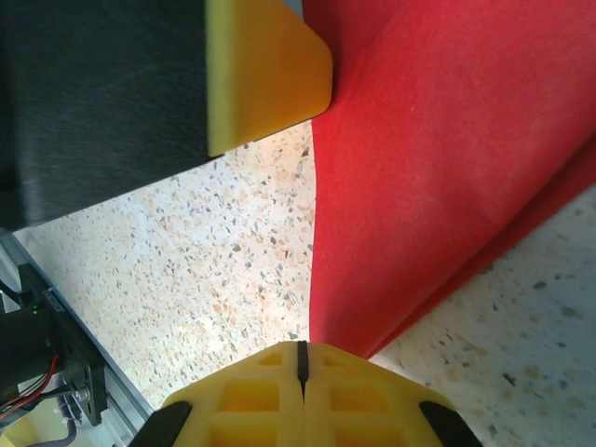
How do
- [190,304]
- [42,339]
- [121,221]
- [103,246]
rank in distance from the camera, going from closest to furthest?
[190,304] < [121,221] < [103,246] < [42,339]

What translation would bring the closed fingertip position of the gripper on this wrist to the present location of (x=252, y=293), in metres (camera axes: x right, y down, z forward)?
(-0.018, -0.010, 0.041)

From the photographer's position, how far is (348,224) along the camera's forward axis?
0.082m

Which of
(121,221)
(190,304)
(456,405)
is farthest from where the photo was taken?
(121,221)

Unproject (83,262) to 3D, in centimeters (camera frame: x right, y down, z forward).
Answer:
(-15.8, 2.6, 26.4)

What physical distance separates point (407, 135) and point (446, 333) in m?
0.047

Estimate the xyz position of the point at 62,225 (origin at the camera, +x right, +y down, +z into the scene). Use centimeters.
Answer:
(-18.6, -0.1, 28.4)

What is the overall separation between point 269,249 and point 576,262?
0.273ft

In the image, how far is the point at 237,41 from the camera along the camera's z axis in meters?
0.064

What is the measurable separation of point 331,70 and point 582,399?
0.088 m

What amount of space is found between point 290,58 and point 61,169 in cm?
4.8

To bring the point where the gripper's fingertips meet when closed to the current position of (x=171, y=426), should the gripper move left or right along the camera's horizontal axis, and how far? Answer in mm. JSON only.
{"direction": "left", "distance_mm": 21}

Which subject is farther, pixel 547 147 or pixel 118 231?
pixel 118 231

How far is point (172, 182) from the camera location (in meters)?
0.158

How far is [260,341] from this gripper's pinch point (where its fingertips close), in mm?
47

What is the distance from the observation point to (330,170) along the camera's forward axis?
87mm

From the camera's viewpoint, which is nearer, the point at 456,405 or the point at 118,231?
the point at 456,405

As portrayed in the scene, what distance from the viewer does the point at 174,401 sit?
0.063 metres

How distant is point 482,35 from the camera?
0.220 ft

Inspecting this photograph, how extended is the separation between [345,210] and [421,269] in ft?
0.069

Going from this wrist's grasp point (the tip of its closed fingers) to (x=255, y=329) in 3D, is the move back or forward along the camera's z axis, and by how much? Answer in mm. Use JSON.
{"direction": "forward", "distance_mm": 44}

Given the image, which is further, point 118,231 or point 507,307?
point 118,231

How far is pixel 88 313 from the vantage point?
11.00 inches

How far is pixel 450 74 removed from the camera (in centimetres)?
7.2

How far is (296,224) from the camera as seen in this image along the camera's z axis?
0.112 metres

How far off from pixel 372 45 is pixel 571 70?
0.131ft

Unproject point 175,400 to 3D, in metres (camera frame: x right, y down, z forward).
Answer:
(-0.022, 0.030, 0.063)
